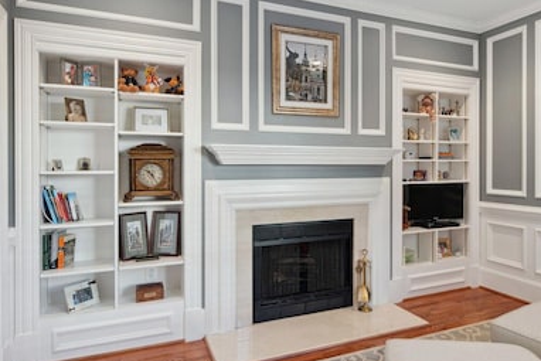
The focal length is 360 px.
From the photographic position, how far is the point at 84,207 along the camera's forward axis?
8.95 ft

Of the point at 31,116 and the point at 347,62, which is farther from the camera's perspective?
the point at 347,62

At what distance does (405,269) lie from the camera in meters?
3.53

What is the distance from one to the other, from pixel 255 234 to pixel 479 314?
2.08 m

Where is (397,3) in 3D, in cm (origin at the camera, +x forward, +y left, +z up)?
(326, -118, 164)

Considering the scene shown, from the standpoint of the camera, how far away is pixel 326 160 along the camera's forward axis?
3034 millimetres

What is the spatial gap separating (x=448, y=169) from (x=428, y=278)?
1.20 metres

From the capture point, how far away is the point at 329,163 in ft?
10.0

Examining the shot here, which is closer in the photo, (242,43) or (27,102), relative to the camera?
(27,102)

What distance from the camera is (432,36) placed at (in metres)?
3.54

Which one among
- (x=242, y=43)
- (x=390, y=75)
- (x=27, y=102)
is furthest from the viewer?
(x=390, y=75)

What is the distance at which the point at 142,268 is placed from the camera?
2.74 metres

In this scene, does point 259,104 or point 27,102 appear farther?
point 259,104

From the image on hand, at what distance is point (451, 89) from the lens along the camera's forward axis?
366 cm

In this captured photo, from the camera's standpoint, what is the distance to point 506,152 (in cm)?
358

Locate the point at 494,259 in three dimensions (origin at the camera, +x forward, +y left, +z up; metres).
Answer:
(3.70, -2.31, -0.81)

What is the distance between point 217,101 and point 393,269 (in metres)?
2.23

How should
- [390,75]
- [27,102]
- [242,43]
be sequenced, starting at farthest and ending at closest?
[390,75] > [242,43] > [27,102]

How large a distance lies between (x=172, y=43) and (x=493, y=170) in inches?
131

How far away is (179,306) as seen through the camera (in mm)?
2760

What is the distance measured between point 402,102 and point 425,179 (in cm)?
84

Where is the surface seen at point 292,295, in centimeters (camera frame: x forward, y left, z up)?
(315, -19, -97)

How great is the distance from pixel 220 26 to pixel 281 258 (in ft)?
6.36
